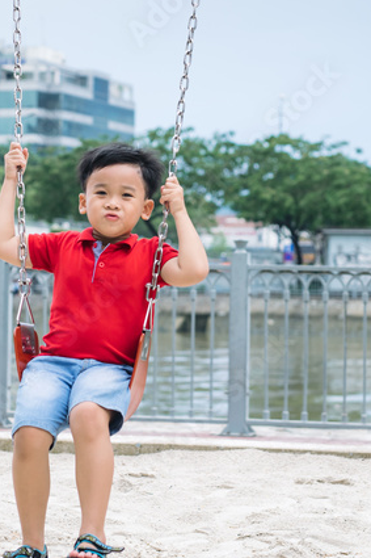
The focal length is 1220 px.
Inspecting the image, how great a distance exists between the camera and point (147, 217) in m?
4.55

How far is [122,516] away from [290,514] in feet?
2.35

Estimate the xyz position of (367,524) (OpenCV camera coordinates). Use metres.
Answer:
(0.75, 1.01, 5.19)

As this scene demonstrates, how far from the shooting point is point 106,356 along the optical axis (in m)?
4.05

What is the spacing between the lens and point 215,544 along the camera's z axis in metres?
4.74

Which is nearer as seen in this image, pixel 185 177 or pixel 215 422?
pixel 215 422

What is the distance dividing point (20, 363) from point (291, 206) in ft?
142

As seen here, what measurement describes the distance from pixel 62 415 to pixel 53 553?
0.79m

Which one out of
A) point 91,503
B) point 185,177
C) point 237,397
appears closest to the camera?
point 91,503

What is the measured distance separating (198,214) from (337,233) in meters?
6.72

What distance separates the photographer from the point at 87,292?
4.06 meters

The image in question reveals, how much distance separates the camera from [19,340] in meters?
3.95

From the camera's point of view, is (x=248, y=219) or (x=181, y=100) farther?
(x=248, y=219)

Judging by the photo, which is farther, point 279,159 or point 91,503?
point 279,159

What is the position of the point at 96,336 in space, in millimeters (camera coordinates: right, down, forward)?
(-294, 189, 4047)

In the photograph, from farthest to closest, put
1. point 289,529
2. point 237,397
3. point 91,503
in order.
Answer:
point 237,397 > point 289,529 > point 91,503

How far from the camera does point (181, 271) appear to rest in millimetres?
4119

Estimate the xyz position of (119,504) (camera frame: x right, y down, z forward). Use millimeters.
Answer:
(-295, 1001, 5534)

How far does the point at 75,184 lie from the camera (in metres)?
45.9

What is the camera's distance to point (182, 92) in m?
4.24

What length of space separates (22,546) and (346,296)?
471cm

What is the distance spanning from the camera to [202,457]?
698 cm

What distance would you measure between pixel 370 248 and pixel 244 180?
722 cm
